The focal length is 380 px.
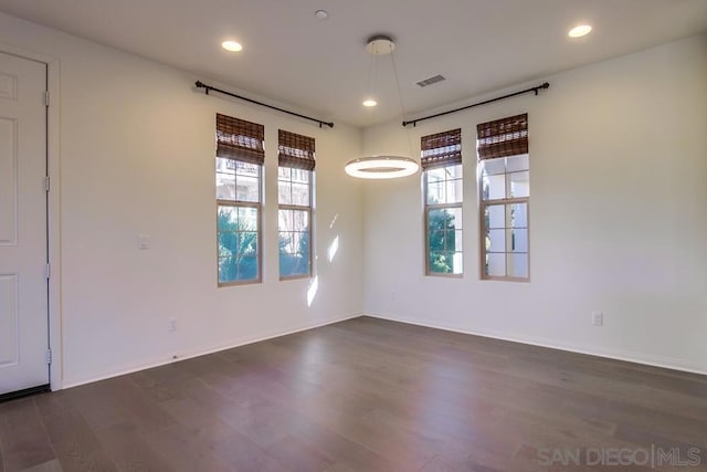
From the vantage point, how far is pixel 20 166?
9.78 feet

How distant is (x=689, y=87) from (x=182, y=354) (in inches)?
216

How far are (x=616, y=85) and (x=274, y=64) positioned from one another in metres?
3.44

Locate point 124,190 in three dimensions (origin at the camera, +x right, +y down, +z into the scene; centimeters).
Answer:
(-212, -42, 349)

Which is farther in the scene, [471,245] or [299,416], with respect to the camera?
[471,245]

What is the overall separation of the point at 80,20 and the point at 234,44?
1178mm

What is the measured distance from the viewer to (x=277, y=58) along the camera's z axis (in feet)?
12.1

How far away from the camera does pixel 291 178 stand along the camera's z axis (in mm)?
5066

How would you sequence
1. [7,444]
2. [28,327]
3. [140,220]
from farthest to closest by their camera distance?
1. [140,220]
2. [28,327]
3. [7,444]

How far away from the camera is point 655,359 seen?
3.57 metres

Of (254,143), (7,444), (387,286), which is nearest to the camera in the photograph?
(7,444)

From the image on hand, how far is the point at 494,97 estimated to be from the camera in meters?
4.59

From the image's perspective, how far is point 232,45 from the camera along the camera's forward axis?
3.43 meters

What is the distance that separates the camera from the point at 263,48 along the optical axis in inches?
137

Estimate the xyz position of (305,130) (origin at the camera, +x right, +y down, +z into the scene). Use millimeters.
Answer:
(-658, -1436, 5164)

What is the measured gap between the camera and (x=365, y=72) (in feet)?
13.2

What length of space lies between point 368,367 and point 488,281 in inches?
79.3

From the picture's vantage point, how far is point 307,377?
333 centimetres

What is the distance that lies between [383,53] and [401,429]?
3.19 m

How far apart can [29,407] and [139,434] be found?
112cm

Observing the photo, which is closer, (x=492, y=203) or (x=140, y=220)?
(x=140, y=220)

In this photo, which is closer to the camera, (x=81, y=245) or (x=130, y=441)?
(x=130, y=441)

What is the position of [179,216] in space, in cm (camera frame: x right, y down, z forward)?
(-179, -20, 388)
